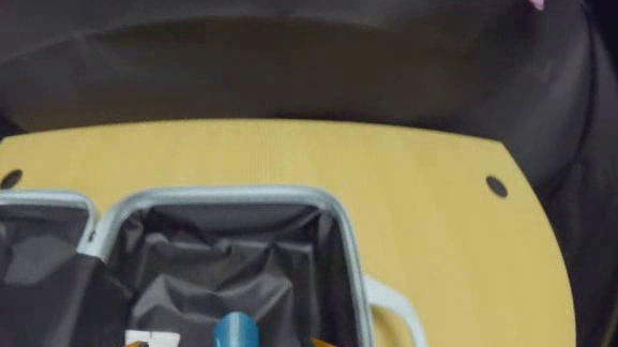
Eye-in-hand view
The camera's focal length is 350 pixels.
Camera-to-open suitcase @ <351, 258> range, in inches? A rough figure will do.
11 inches.
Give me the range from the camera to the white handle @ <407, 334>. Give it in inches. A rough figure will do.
12 inches.
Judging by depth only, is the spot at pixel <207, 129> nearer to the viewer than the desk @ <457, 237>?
No.
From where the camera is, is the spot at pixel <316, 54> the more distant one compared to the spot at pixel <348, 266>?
Yes.
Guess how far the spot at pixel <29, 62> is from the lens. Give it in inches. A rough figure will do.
15 inches.
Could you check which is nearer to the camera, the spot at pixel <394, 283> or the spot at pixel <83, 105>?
The spot at pixel <394, 283>.
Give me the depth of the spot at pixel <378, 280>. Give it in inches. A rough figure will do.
14 inches.
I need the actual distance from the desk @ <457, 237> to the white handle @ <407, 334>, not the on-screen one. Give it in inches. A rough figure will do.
7 inches.
